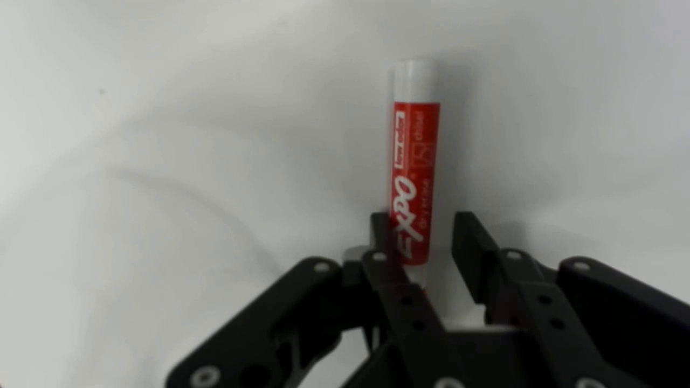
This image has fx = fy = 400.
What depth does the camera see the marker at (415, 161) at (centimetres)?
14 cm or so.

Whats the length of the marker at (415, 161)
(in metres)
Maybe 0.08 m.

